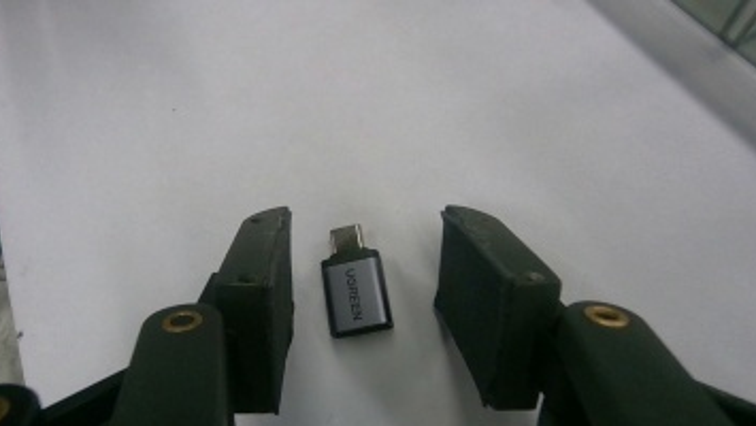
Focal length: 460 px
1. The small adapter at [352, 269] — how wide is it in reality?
1.3 cm.
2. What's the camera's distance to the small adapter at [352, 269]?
10.5 cm.
